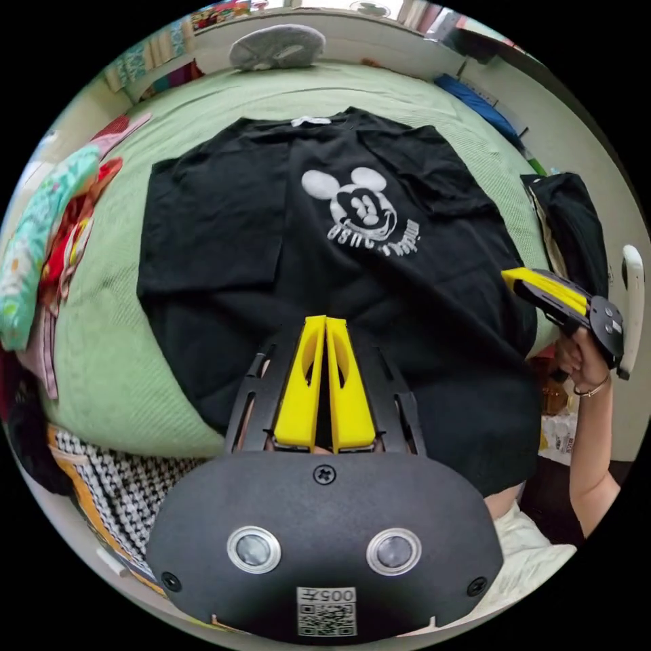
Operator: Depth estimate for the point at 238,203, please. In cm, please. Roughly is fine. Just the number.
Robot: 19
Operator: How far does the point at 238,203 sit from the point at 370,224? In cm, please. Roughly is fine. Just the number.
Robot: 16
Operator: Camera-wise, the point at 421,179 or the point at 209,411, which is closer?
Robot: point at 209,411
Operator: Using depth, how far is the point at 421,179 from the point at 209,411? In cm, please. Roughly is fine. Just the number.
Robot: 44
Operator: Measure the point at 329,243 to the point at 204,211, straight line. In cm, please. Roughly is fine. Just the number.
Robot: 16
